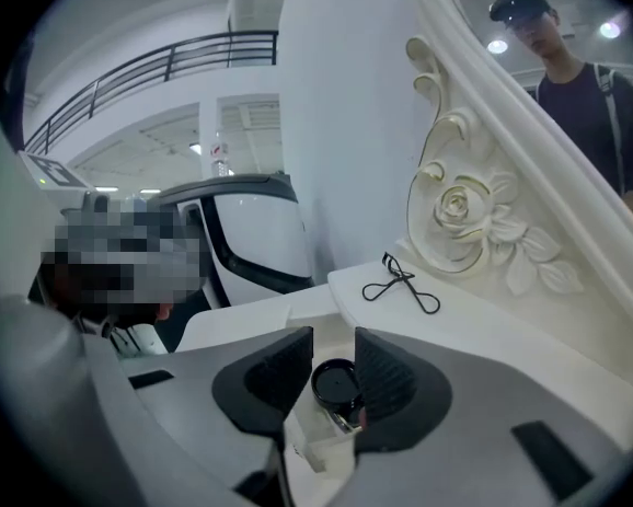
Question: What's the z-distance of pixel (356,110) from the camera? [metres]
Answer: Approximately 0.320 metres.

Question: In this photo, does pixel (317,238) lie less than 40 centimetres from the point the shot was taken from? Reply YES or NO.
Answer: NO

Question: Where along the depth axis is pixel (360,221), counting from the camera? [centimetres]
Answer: It's 44.1 centimetres away.

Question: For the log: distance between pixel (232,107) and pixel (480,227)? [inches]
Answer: That's roughly 115.3 inches.

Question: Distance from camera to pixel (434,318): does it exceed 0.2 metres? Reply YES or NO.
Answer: NO

